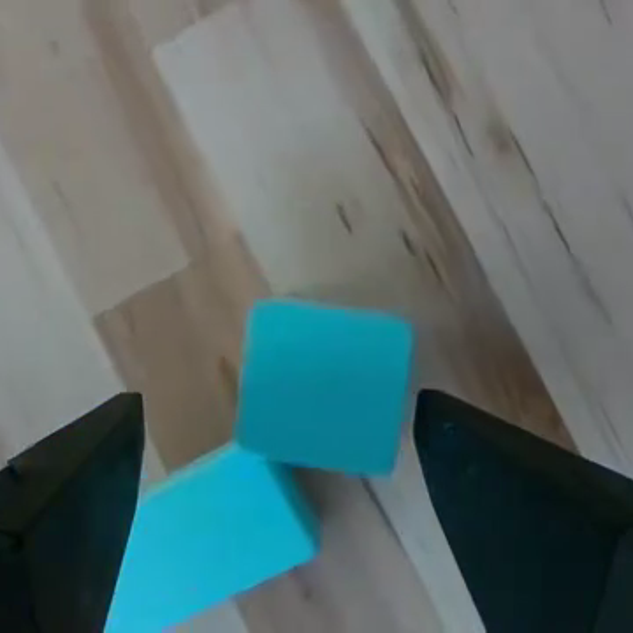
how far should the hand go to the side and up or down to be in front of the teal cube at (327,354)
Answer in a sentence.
To line the gripper up with the teal cube at (327,354), it should move 0.6 cm to the right and 1.6 cm up.
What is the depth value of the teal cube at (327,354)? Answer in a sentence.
The distance between the lens and the teal cube at (327,354) is 10.0 cm.
